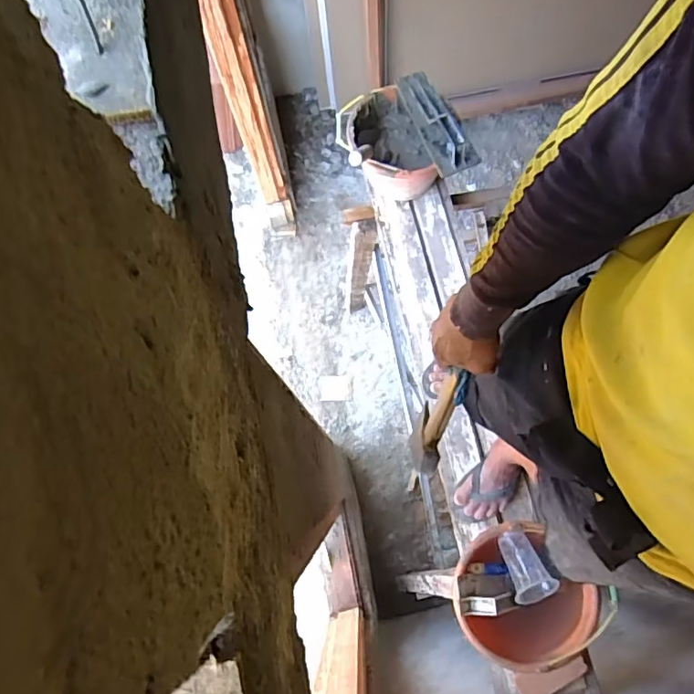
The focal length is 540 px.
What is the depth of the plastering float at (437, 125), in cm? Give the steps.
Edge pixels: (408, 75), (462, 170)
Physical size ≈ 27.9 cm
Size in the image = sqrt((462 - 408)^2 + (170 - 75)^2) = 109 px
Distance from the camera = focal length * physical size / size in the image = 540 * 27.9 / 109 = 138.2 cm
